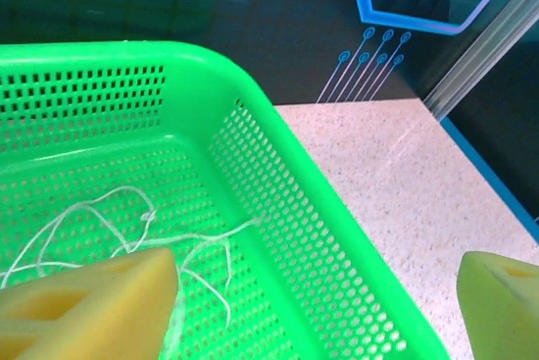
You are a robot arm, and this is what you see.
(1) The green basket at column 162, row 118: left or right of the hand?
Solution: Left, I think.
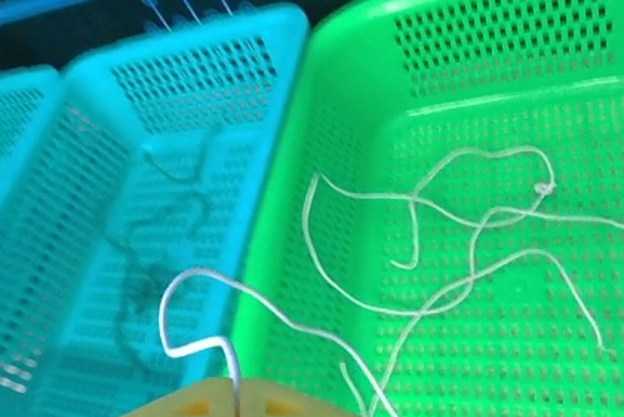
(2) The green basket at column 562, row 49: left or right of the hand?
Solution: Right, I think.
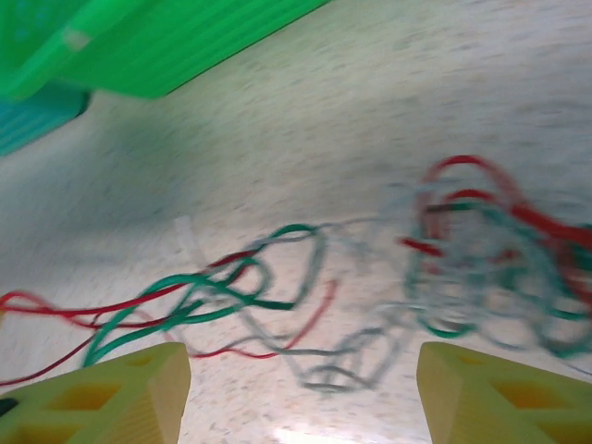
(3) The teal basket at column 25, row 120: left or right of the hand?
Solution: Left, I think.
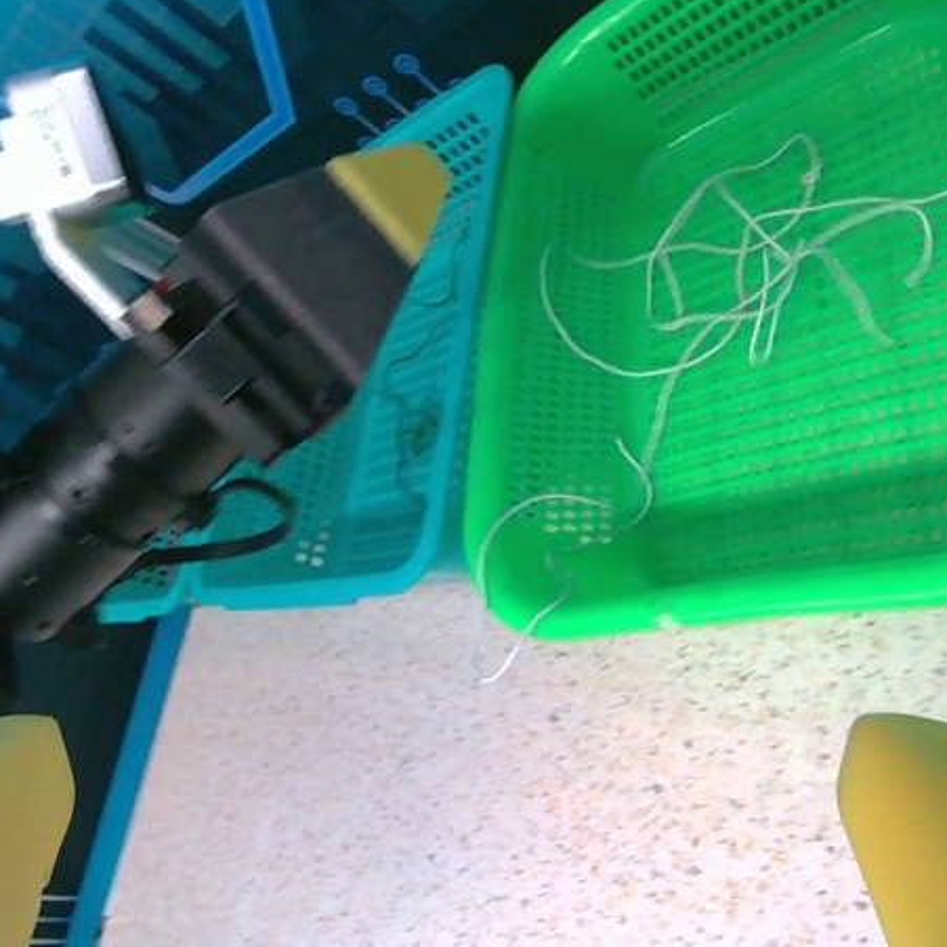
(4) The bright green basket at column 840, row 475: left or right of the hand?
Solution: Right, I think.
